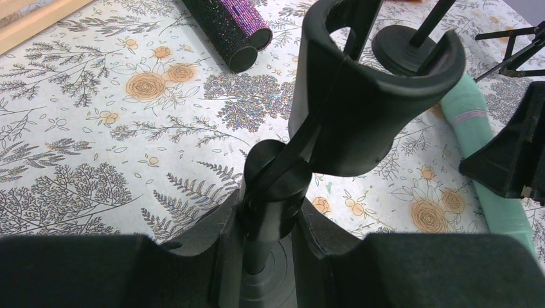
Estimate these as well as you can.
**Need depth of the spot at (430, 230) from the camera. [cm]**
27.3 centimeters

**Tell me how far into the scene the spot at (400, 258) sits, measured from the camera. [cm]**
3.2 centimeters

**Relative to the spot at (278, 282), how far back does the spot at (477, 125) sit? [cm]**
11.0 centimeters

